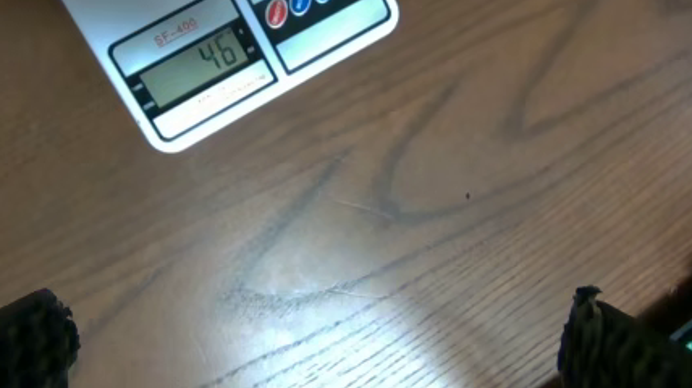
how much to nudge the hand left or right for the display at x=215, y=55
a) right 5.5 cm b) left 5.5 cm
b
How far does the display at x=215, y=55 lie from the point of view of this shot?
a) 82.5 cm b) 39.2 cm c) 56.9 cm d) 27.1 cm
d
